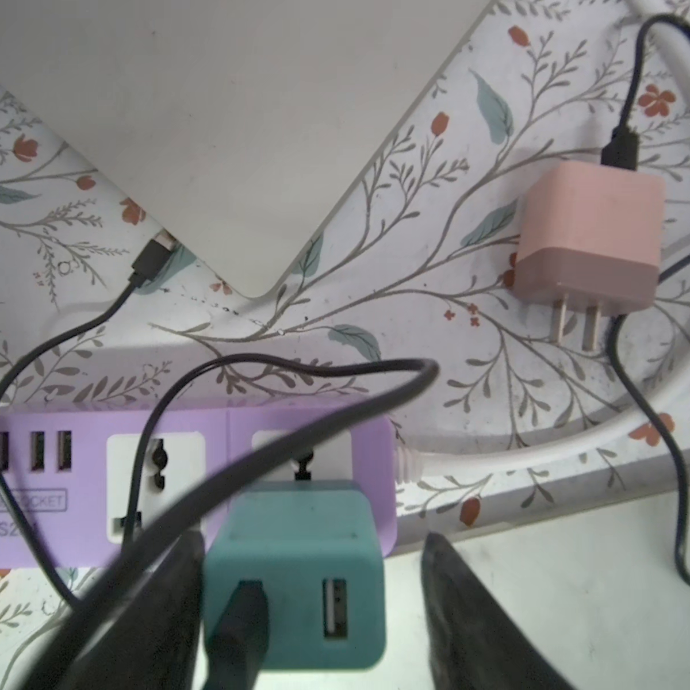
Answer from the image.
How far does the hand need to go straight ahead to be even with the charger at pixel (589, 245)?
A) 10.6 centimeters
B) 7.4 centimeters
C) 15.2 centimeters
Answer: B
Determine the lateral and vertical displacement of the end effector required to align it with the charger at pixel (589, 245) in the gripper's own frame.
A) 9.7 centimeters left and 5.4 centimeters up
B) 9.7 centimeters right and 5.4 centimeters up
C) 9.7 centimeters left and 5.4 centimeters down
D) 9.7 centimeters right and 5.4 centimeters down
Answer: B
